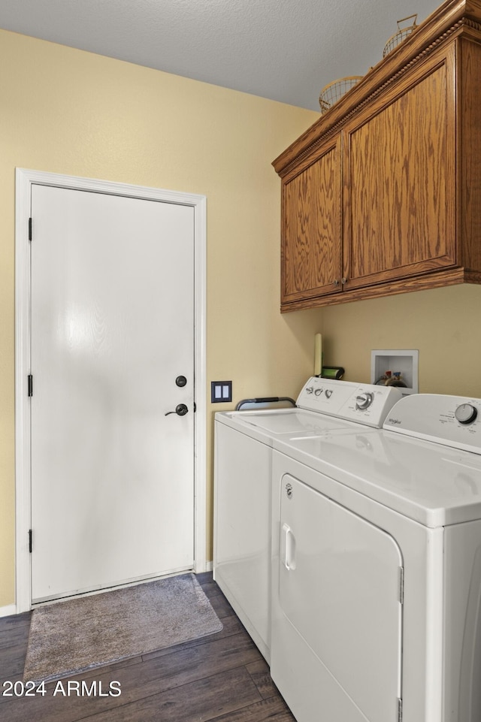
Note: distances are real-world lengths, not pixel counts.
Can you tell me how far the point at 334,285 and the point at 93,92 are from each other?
1476mm

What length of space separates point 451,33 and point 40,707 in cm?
258

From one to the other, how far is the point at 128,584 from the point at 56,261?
1.64 meters

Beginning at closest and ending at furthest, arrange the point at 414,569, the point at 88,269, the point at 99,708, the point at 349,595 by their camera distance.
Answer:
the point at 414,569 < the point at 349,595 < the point at 99,708 < the point at 88,269

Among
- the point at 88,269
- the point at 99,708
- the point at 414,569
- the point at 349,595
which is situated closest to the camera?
the point at 414,569

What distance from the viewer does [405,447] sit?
1.40 m

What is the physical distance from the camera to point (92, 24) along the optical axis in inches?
71.3

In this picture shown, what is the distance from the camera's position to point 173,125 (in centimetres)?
214

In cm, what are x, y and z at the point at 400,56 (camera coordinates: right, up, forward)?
(56, 105, 144)

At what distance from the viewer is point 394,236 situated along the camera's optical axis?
152 cm

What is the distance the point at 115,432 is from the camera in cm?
208

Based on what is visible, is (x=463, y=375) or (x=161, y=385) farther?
(x=161, y=385)

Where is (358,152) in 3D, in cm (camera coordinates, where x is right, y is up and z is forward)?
(48, 85, 170)

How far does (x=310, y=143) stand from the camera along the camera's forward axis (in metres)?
2.00

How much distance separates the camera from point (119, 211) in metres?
2.06

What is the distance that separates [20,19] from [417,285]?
199cm

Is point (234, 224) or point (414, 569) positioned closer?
point (414, 569)

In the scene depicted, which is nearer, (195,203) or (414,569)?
(414,569)

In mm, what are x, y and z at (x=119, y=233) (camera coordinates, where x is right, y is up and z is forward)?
(-603, 635, 2062)

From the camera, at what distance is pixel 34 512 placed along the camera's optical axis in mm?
1934

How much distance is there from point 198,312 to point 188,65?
122 cm

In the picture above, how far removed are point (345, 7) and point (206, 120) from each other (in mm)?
815

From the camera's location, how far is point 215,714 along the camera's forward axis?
1386 millimetres
